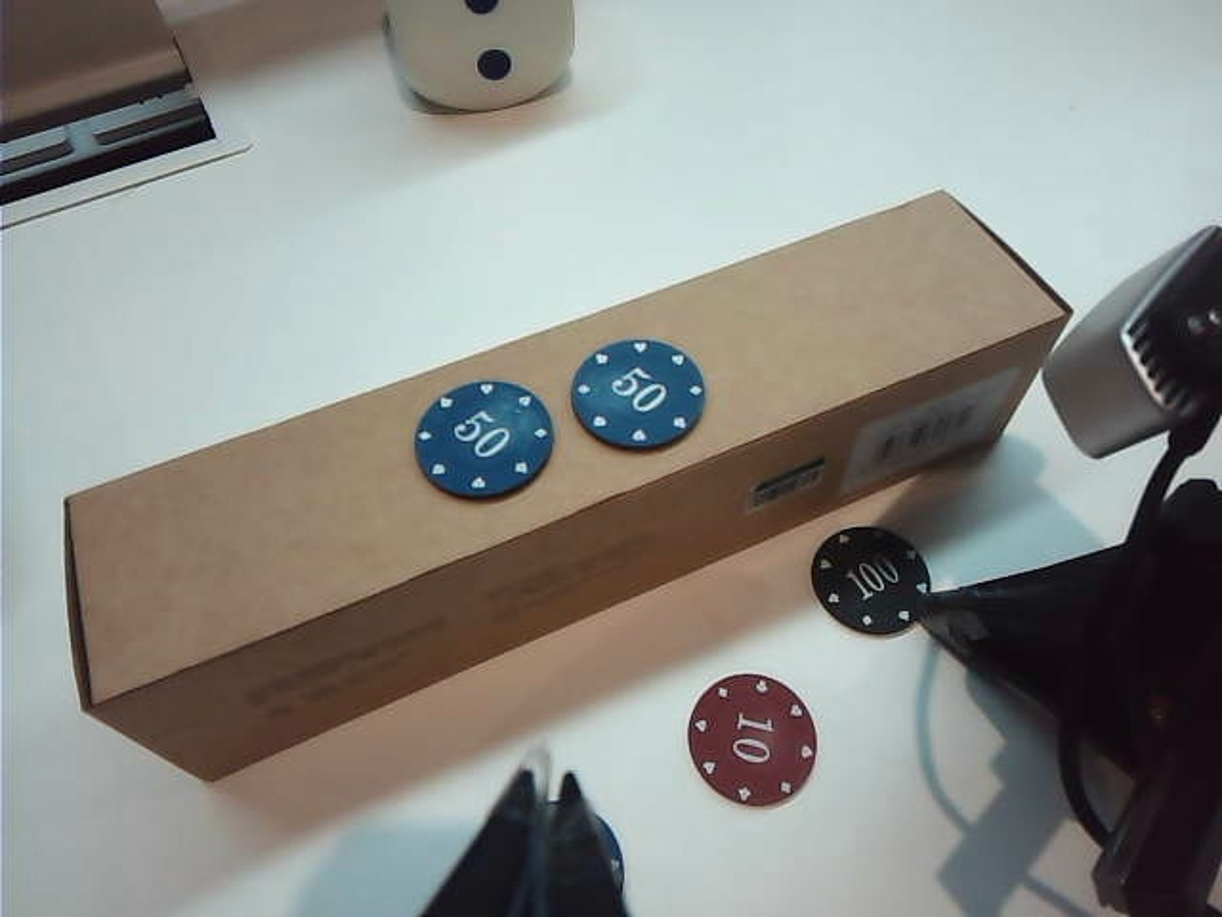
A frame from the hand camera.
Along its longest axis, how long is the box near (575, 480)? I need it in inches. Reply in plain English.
I'd say 11.4 inches.
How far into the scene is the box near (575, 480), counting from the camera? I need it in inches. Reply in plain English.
It's about 9.3 inches away.
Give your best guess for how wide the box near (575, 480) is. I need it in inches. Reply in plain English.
About 3.5 inches.
